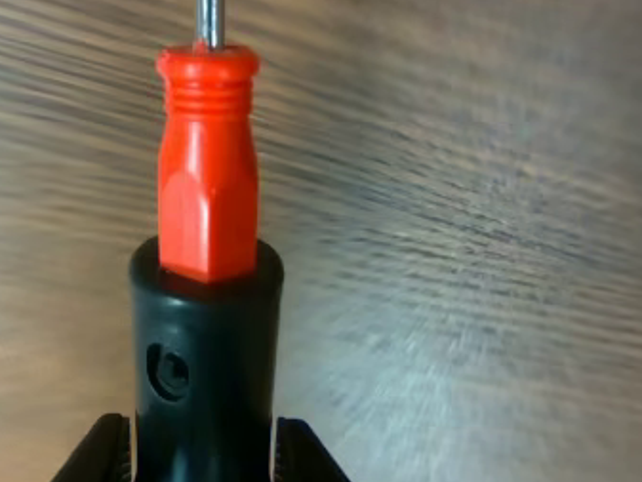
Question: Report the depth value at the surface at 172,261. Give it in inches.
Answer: Approx. 2.7 inches.

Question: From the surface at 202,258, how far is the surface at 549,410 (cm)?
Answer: Approx. 8.0 centimetres.

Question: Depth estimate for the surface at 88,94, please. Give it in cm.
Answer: Approx. 8.2 centimetres.

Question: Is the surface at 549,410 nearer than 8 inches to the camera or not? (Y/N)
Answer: Y.

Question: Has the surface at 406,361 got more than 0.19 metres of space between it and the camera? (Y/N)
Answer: N.

